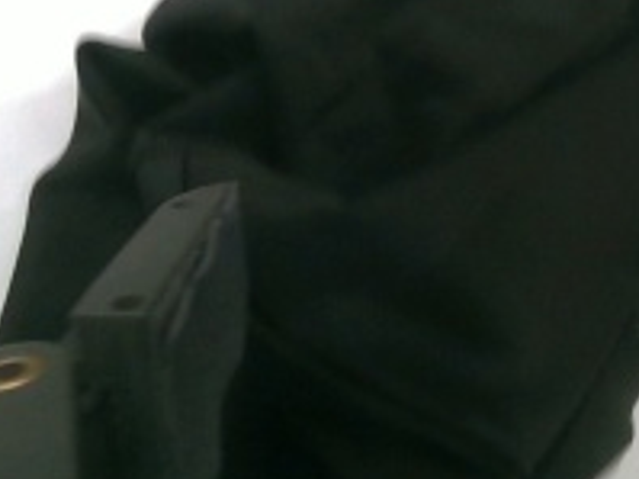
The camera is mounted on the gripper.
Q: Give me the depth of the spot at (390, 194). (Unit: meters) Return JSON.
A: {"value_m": 0.20}
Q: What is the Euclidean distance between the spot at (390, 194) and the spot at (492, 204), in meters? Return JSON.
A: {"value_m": 0.03}
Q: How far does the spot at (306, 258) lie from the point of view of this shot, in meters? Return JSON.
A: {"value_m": 0.19}
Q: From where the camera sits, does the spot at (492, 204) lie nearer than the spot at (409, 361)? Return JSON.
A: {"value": false}
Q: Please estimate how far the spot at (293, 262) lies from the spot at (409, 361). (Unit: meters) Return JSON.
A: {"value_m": 0.04}
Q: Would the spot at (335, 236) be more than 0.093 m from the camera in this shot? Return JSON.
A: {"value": true}
